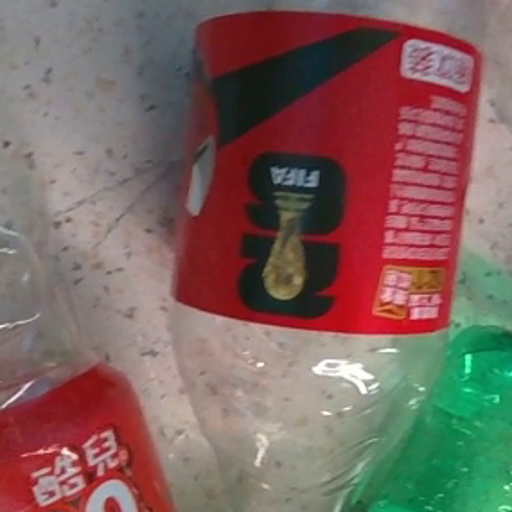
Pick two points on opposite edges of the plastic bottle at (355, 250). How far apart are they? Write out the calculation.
Real span: about 6.3 cm
Opposite edges: (178, 235), (455, 259)
Apparent span = sqrt((455 - 178)^2 + (259 - 235)^2) = 278 px
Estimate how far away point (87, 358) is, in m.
0.191
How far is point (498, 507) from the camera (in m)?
0.192
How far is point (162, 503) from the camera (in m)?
0.156
